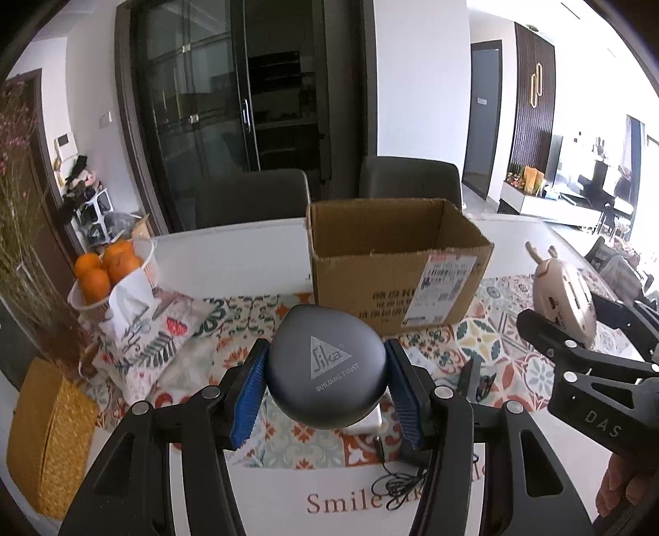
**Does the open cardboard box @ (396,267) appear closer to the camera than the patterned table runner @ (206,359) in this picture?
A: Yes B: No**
A

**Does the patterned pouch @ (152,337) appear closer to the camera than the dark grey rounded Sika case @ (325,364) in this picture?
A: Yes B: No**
B

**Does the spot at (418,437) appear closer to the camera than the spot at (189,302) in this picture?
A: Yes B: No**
A

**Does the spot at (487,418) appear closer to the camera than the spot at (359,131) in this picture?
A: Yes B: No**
A

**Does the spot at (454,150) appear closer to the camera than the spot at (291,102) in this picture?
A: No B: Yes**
B

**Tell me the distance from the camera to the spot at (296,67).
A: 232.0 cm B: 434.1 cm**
A

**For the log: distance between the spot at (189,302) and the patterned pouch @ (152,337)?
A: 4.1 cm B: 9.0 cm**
B

